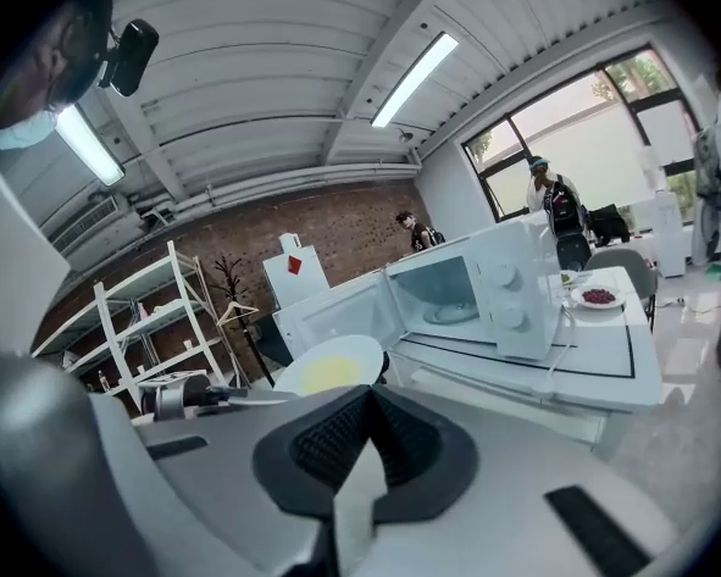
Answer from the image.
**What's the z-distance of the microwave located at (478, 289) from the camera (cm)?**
30.2 cm, roughly.

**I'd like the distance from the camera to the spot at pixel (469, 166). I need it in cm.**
It's roughly 229.1 cm from the lens.

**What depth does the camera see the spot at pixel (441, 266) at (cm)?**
Looks like 62.5 cm.

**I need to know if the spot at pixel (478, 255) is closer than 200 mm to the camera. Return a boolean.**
false

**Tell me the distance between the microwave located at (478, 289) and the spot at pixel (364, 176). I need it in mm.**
Roughly 2847 mm in a straight line.

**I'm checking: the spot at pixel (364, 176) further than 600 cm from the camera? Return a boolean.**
false

